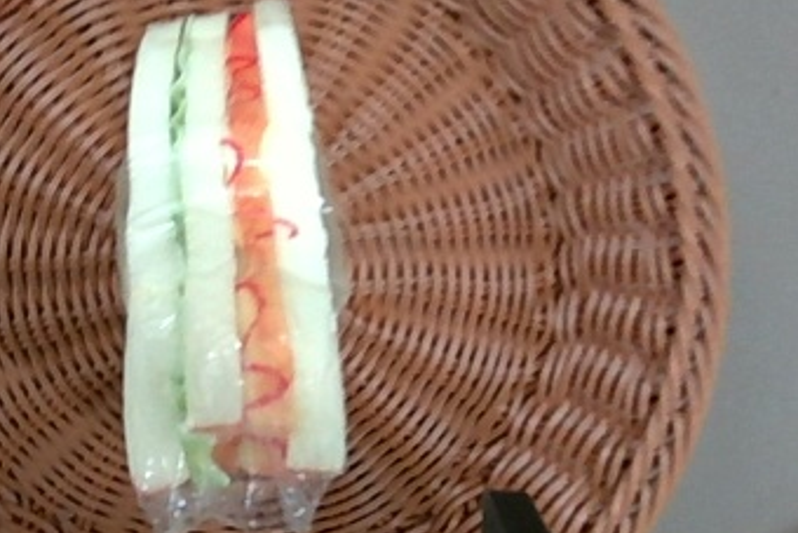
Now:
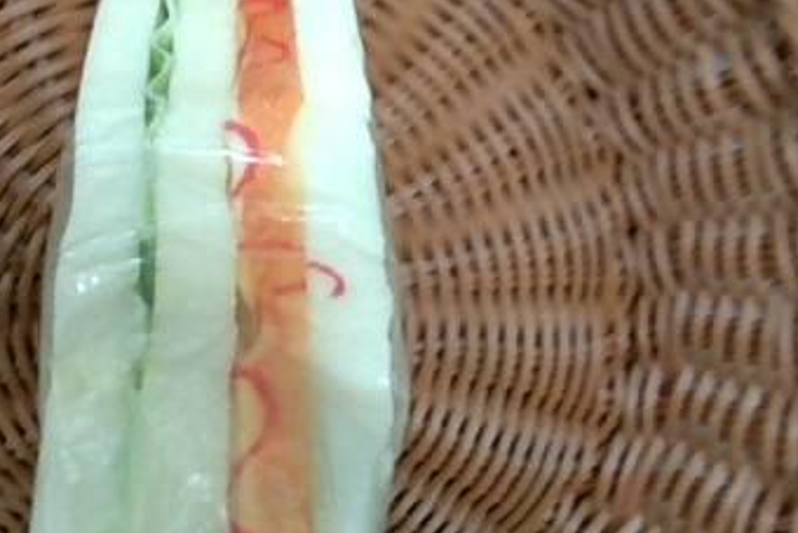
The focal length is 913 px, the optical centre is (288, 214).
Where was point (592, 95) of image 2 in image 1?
[516, 98]
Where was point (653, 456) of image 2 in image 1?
[575, 358]
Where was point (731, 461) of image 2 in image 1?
[624, 353]
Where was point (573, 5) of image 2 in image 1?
[496, 36]
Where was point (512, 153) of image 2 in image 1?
[458, 141]
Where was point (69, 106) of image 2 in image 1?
hidden
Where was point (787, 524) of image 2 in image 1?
[658, 390]
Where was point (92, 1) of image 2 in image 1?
hidden
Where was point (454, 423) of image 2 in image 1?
[427, 338]
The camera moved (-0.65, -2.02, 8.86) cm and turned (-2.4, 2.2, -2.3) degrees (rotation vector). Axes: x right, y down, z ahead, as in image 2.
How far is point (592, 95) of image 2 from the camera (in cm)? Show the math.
In image 1: (516, 98)
Lens distortion: small
Corrected for the turn = (516, 98) rotated by (2.4, -2.2, 2.3) degrees = (486, 69)
Shift in x = 486 - 592 = -106 px
Pixels from centre = 486 - 288 = 198 px
Depth = (focal length * move right - pixels from centre * move ahead) / shift = (913 * (-0.65) - 198 * 8.86) / (-106) = (-593.45 - 1754.28) / (-106) = -2347.73 / (-106) = 22.1 cm
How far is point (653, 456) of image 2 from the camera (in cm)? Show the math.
In image 1: (575, 358)
Lens distortion: small
Corrected for the turn = (575, 358) rotated by (2.4, -2.2, 2.3) degrees = (530, 328)
Shift in y = 328 - 456 = -128 px
Pixels from centre = 328 - 214 = 114 px
Depth = (focal length * move down - pixels from centre * move ahead) / shift = (913 * (-2.02) - 114 * 8.86) / (-128) = (-1844.26 - 1010.04) / (-128) = -2854.3 / (-128) = 22.3 cm
